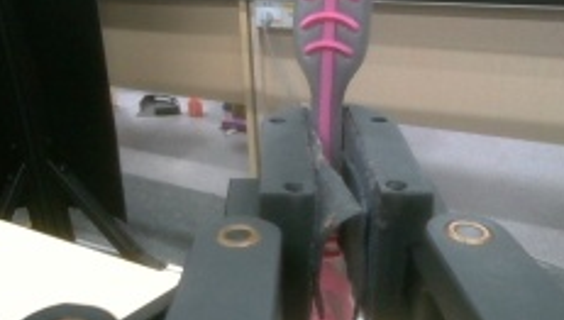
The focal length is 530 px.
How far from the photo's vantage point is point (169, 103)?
2520 mm

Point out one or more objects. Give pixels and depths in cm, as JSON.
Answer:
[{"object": "toothbrush", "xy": [328, 6], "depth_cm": 10.2}]

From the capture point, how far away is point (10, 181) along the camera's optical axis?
4.594 ft

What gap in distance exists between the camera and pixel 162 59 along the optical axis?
5.657 ft

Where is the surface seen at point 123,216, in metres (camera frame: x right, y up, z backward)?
(-0.437, -0.152, -1.472)

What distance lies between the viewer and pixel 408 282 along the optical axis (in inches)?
3.19

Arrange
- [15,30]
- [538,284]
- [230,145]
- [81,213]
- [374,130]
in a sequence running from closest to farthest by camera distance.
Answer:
[538,284] < [374,130] < [15,30] < [81,213] < [230,145]

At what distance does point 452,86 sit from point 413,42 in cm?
15.3

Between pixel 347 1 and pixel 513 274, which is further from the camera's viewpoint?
pixel 347 1

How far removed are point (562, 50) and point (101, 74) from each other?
3.568 ft

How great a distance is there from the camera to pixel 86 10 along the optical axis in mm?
1186

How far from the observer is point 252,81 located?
160.1 centimetres

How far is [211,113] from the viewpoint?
247.6 cm

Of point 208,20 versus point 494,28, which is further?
point 208,20

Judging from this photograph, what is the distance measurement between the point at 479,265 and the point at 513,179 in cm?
192.4

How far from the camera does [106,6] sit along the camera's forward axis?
172.6 centimetres

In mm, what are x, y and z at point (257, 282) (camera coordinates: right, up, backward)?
(-3, -14, -62)

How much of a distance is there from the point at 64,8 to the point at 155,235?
724 mm
